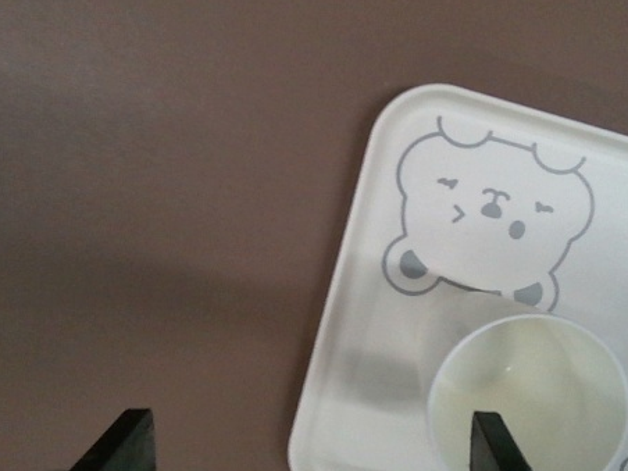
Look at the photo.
The distance from the surface at (325, 117) to the surface at (592, 35) is 139 millimeters.
From the lens, the surface at (121, 432) is about 139 millimeters away.
The camera is separated from the surface at (271, 170) by 270 millimeters.
Looking through the camera, the surface at (592, 35) is about 259 millimeters away.
